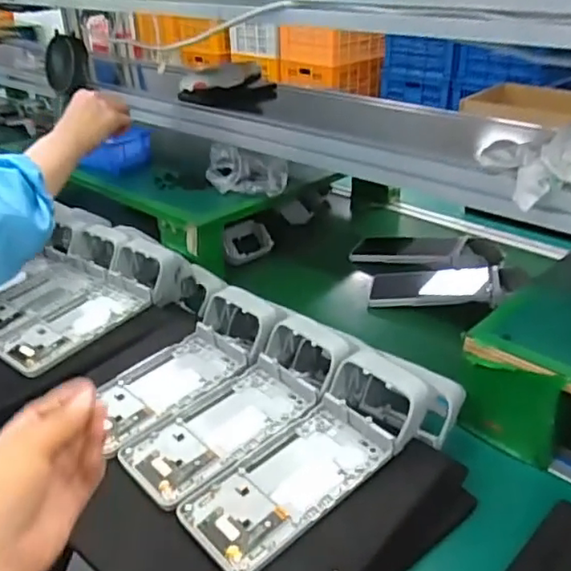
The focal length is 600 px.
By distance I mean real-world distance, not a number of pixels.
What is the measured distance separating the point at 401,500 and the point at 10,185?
54.9 cm

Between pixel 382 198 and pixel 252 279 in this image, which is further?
pixel 382 198

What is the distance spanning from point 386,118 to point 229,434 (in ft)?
2.503

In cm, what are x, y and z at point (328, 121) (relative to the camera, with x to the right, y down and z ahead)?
(7.9, -30.1, 110.0)

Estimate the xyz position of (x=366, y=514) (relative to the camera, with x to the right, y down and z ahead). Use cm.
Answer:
(6.0, 17.0, 44.5)

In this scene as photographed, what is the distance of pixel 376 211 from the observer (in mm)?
1199

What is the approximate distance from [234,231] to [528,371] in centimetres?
58.6

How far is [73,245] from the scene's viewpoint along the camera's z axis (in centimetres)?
81.1

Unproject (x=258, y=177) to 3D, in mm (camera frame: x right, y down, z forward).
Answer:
(-43, -172, 957)

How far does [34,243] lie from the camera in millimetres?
733

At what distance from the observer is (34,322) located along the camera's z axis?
68.5 cm

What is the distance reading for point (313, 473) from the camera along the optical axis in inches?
18.72

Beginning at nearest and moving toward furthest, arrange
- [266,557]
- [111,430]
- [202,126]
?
1. [266,557]
2. [111,430]
3. [202,126]

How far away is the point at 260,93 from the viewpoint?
104.9cm

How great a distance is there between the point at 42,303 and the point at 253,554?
17.17 inches

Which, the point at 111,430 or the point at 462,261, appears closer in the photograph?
the point at 111,430

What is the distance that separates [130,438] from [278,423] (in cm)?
12.9

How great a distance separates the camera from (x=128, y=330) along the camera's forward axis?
2.188 feet

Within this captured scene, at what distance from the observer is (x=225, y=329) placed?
0.666m

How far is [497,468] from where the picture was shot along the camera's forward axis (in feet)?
1.885

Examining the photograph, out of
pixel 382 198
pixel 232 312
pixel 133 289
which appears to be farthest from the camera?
pixel 382 198

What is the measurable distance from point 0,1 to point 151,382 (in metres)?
0.849

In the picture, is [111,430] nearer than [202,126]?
Yes
